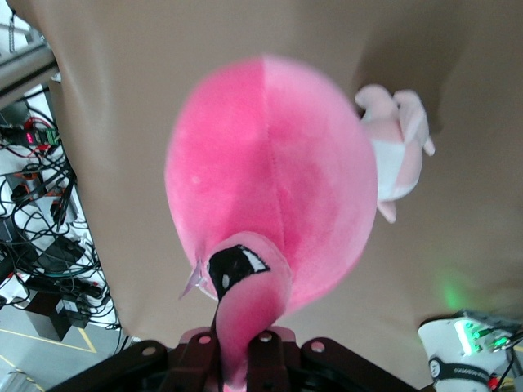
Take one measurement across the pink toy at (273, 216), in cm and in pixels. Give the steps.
True span ≈ 12.5 cm
Opposite edges: (181, 238), (377, 193)
Span in the image = sqrt((377 - 181)^2 + (238 - 193)^2) = 201 px
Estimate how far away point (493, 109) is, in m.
0.454
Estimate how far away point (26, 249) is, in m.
0.912
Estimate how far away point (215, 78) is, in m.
0.188
